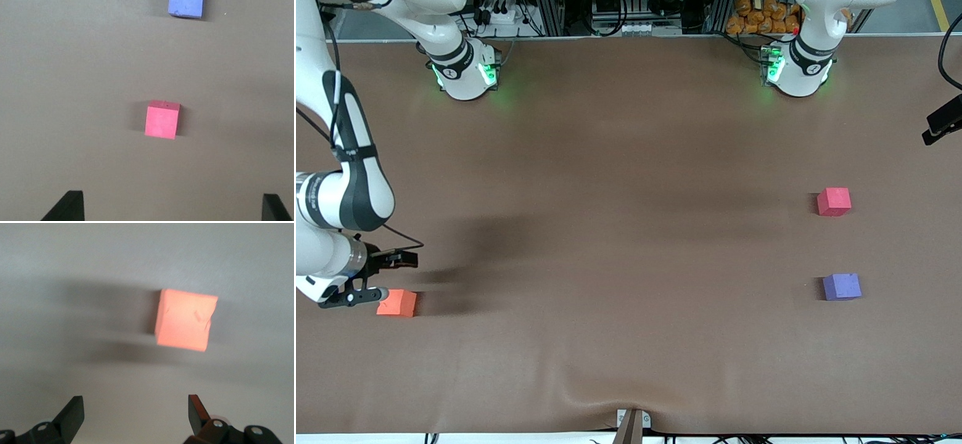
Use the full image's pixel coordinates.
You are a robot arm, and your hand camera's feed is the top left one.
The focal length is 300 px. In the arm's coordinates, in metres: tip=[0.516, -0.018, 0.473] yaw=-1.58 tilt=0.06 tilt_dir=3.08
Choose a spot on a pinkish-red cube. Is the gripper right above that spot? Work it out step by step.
Pinkish-red cube: at (162, 121)
Going straight down, the gripper lands at: (188, 91)
Offset right in the image ≈ -0.052 m
Offset up in the image ≈ -0.050 m
Image right, in the arm's axes = (cos(yaw), sin(yaw)) = (cos(-1.58), sin(-1.58)) = (-0.009, -1.000)
Image up, in the arm's axes = (-sin(yaw), cos(yaw)) = (1.000, -0.009)
Move = offset right × image right + offset up × image up = -0.052 × (-0.009, -1.000) + (-0.050) × (1.000, -0.009) = (-0.050, 0.052) m
Goal = tip + move = (0.516, -0.018) + (-0.050, 0.052) = (0.466, 0.034) m
Distance to move = √((-0.050)² + 0.052²) = 0.072 m
Lined up (within 0.02 m)? 0.072 ≥ 0.02, so no
